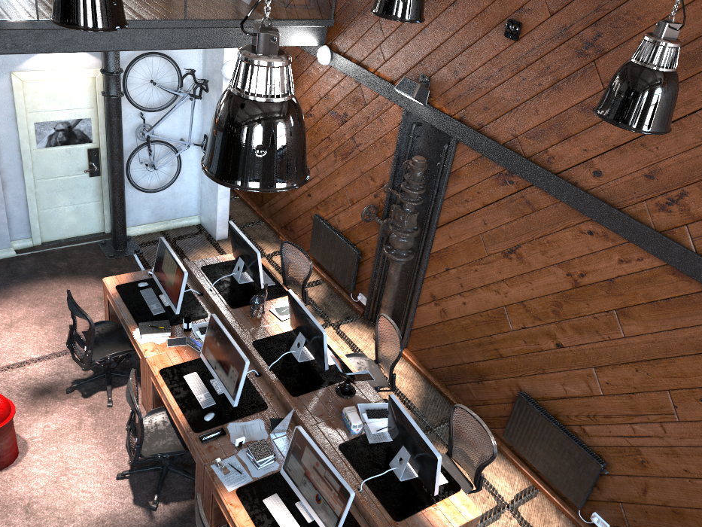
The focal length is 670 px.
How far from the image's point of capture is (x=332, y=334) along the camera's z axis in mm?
7999

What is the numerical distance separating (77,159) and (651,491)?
731 centimetres

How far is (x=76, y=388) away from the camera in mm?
6659

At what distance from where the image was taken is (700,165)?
15.1 feet

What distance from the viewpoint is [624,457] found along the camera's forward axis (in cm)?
561

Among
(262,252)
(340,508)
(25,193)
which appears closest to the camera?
(340,508)

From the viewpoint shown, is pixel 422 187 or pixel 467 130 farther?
pixel 422 187

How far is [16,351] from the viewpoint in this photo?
6.97 m

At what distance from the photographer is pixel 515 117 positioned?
19.1 feet

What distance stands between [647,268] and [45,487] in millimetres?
5235

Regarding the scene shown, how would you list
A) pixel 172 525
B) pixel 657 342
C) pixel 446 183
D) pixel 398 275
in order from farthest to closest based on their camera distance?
1. pixel 398 275
2. pixel 446 183
3. pixel 172 525
4. pixel 657 342

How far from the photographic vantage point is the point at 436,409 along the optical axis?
7174 mm

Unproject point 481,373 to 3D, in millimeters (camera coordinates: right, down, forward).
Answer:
(1349, 1128, 6848)

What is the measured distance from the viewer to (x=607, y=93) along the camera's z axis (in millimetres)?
3831

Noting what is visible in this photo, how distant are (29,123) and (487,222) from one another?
17.7 ft

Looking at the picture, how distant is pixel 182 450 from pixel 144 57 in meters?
4.68

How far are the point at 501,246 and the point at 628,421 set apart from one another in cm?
188

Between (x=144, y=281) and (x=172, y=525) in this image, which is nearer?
(x=172, y=525)

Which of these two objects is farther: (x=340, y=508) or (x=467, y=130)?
(x=467, y=130)

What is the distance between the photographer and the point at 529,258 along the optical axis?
237 inches

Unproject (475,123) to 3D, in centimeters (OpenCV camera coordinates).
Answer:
(116, -130, 622)

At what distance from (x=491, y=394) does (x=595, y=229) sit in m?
2.21

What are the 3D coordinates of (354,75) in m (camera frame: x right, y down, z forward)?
(0.04, -2.10, 7.49)
